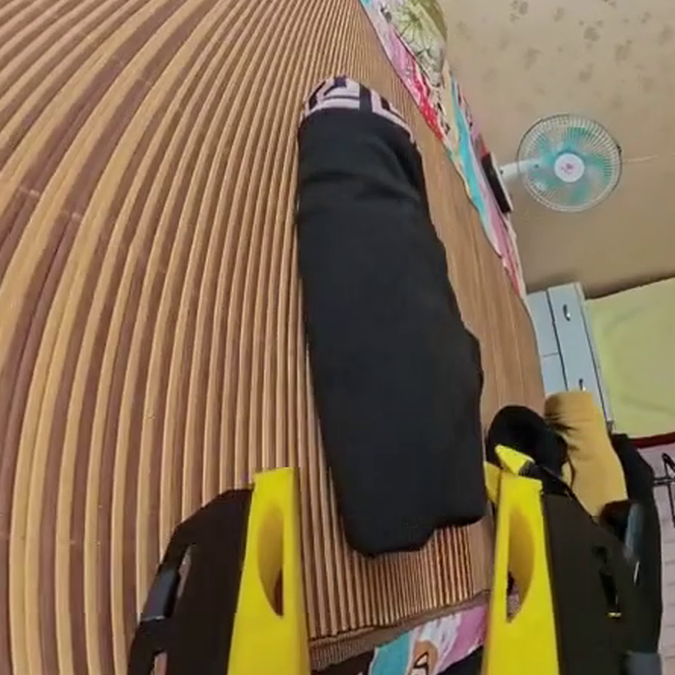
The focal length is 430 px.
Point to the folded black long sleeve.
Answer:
(383,346)

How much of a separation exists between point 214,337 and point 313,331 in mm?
66

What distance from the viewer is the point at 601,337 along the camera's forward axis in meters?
2.288

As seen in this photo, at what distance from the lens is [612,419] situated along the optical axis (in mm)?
2012

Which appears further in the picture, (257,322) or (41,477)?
(257,322)

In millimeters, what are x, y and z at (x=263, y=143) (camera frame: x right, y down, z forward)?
(-50, -128, 277)

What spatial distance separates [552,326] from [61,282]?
2.570 metres

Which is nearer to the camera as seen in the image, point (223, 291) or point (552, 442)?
point (223, 291)

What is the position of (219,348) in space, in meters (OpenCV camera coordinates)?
(-0.053, 0.003, 0.192)

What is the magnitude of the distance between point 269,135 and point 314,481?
227 millimetres

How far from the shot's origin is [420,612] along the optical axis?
10.09 inches

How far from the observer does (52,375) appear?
126mm

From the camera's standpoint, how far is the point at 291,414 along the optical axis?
216 mm

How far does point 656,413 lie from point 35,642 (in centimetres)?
261.0

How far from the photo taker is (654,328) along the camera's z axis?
2.127m

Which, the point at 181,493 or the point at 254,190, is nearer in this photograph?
the point at 181,493

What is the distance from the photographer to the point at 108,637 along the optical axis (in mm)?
102

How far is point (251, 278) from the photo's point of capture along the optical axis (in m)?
0.227
